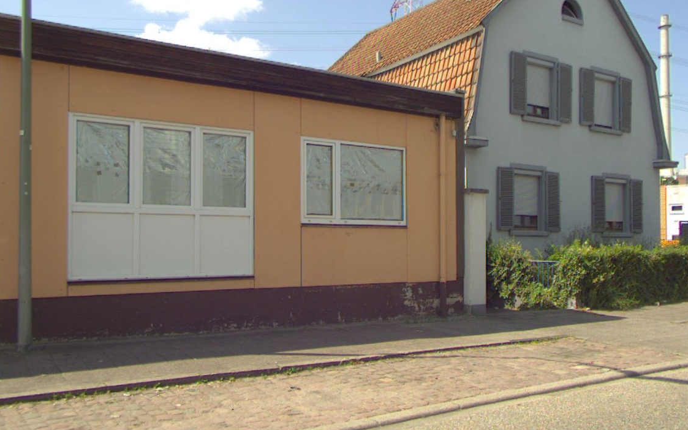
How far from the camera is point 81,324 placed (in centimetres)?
778

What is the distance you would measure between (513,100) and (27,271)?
44.1 feet

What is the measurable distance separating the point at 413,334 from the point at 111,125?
5137 mm

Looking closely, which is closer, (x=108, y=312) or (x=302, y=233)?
(x=108, y=312)

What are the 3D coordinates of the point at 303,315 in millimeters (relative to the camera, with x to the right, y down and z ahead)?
(-667, 1568, 9774)

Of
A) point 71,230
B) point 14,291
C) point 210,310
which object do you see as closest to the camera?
point 14,291

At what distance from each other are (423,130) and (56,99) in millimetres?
6447

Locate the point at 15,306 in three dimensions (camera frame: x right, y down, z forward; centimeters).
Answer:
(-395, 106, 694)

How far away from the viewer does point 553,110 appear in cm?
1812

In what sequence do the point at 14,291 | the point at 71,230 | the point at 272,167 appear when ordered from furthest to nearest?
the point at 272,167 → the point at 71,230 → the point at 14,291

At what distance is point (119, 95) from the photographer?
26.7 ft

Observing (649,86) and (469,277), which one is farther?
(649,86)

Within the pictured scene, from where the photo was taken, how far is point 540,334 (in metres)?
9.70

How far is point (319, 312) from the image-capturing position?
9.94 metres

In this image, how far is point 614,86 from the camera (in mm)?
19976

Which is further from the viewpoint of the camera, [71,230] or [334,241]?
[334,241]

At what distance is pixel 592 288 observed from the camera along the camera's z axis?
14.0 meters

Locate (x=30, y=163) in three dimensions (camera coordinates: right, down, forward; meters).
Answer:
(-4.01, -0.63, 7.45)

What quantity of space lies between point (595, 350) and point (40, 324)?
24.0 feet

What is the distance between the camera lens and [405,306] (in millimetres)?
11052

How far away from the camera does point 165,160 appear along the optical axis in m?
8.60

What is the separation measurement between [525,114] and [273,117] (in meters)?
10.1

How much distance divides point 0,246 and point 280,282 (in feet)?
13.3
